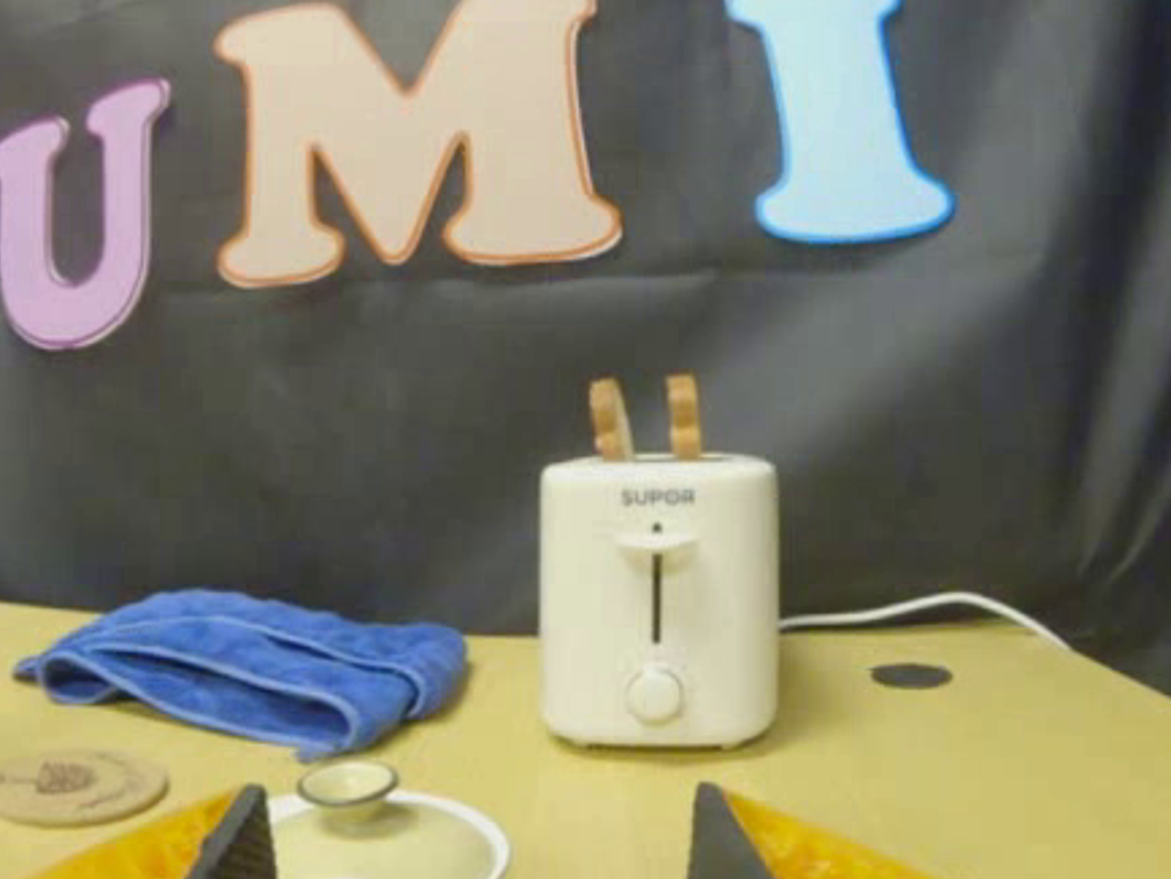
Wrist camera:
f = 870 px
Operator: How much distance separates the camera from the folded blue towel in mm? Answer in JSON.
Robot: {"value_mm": 535}
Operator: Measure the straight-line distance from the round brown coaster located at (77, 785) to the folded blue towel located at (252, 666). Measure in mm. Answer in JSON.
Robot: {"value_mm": 162}
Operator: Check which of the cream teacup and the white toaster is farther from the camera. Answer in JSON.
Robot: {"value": "white toaster"}
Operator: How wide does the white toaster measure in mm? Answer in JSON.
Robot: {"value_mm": 137}
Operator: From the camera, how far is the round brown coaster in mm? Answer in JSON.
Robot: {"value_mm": 391}
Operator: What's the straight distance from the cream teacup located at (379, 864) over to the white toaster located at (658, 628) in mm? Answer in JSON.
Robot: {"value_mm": 276}
